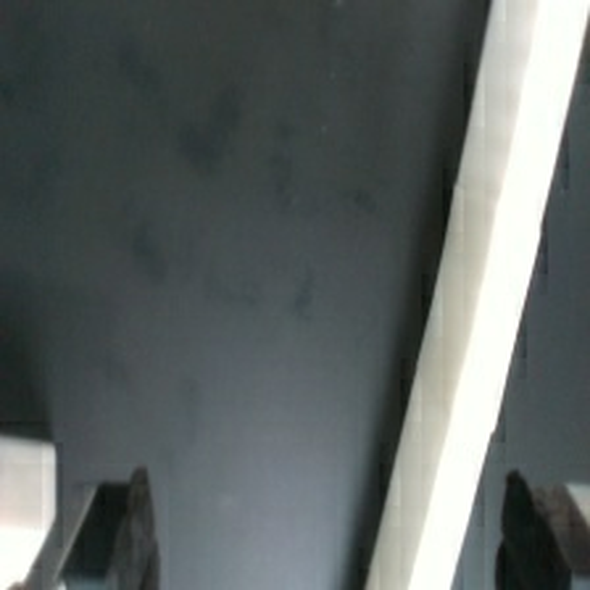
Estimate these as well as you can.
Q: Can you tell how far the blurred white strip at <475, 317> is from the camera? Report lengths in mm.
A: about 172 mm
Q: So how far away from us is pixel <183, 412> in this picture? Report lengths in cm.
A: about 17.8 cm
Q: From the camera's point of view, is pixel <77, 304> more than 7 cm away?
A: yes
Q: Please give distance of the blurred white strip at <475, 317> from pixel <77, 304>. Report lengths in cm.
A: about 15.8 cm
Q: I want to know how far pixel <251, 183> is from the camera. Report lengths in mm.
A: about 169 mm
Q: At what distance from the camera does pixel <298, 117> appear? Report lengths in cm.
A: about 16.9 cm
